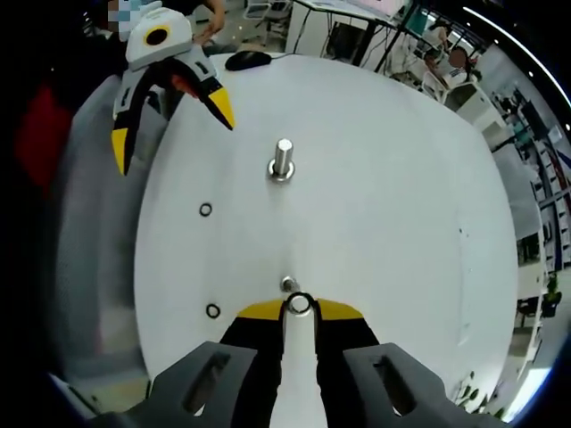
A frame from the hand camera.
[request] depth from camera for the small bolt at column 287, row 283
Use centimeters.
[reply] Approx. 21 centimeters.
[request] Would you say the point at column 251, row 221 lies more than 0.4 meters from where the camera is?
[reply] No.
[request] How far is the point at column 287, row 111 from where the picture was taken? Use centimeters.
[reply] Approx. 29 centimeters.
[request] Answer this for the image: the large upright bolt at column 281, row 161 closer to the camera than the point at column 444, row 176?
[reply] Yes.
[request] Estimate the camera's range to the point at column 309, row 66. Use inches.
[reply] Approx. 14 inches.
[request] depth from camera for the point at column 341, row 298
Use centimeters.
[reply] Approx. 22 centimeters.
